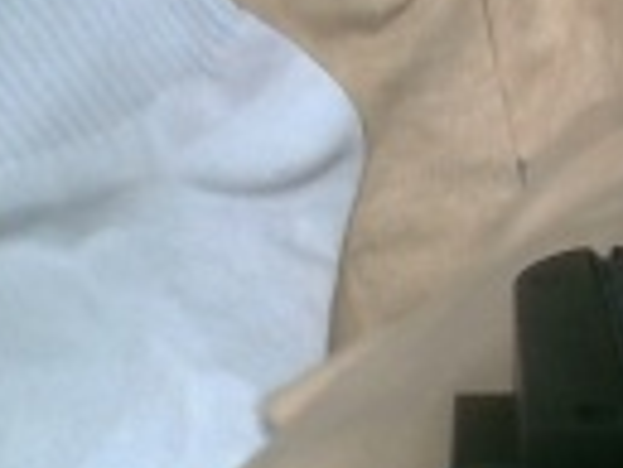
Query: how far away is the white sock near (108, 291) from the camera in this shot
Reply in plain English.
Result: 9.8 in from the camera.
Query: How far does the camera sit from pixel (205, 118)? Reply in plain English.
Result: Estimated at 9.7 in.
Query: Depth estimate for pixel (321, 200), please. Reply in plain English.
Result: Maybe 9.9 in.
Query: Where along the depth axis is pixel (398, 311), counting from the camera? Reply in plain English.
Result: About 10.1 in.
Query: So is pixel (364, 45) further from the camera than 18 in, would you say? Write 1 for yes and 0 for no.
Result: 0
Query: does the camera sit more than 6 in from pixel (12, 94)
Write 1 for yes and 0 for no.
Result: 1
Query: What is the distance between the camera and pixel (229, 388)? Reply in plain English.
Result: Somewhere near 9.7 in.
Query: distance from pixel (364, 45) to the white sock near (108, 291)? Reply in plain English.
Result: Around 3.2 in, point to point.
